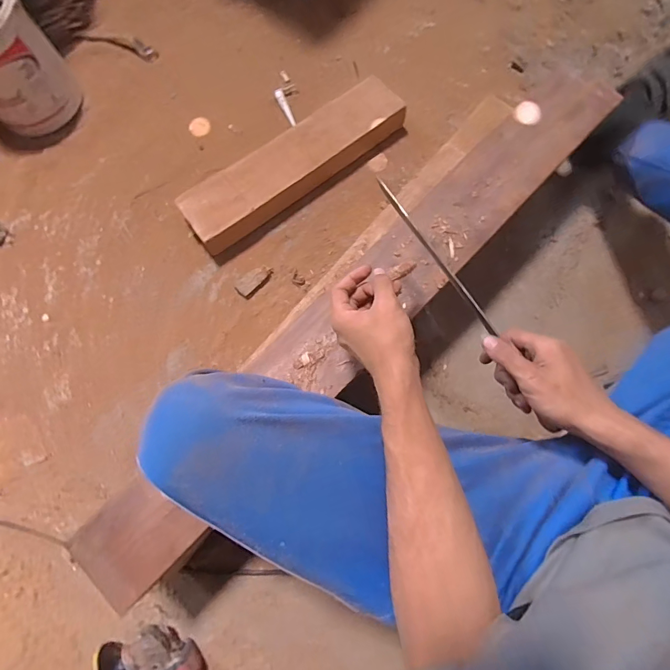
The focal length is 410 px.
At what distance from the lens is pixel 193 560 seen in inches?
25.42

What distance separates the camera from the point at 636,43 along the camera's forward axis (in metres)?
0.94

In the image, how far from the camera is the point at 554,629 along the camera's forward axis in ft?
0.87

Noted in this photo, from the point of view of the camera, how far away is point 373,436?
367 mm

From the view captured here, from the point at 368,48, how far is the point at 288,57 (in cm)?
17.9

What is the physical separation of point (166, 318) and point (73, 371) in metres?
0.18

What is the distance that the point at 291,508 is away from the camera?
12.73 inches

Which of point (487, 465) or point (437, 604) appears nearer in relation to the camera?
point (437, 604)

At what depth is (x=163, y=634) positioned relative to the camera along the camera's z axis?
2.054ft

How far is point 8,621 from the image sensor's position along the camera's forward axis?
0.68 metres

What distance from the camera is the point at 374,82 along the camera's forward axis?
32.54 inches

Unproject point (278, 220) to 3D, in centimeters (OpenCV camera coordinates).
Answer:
(-10.9, -22.1, 79.0)

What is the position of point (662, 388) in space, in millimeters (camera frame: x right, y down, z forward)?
(332, 54, 413)

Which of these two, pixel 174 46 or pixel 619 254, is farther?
pixel 174 46

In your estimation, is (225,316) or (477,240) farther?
(225,316)

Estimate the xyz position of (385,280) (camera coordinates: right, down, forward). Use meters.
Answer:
(0.052, -0.057, 0.420)

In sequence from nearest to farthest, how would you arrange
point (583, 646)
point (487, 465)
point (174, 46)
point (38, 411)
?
point (583, 646)
point (487, 465)
point (38, 411)
point (174, 46)

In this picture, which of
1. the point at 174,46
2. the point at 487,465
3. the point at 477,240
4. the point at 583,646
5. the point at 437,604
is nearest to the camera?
the point at 583,646

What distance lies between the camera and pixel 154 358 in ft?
2.43

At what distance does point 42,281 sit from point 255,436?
2.281 ft

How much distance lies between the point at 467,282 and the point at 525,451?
0.41 m

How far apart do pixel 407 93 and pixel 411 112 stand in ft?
0.14

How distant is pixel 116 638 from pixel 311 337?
23.17 inches
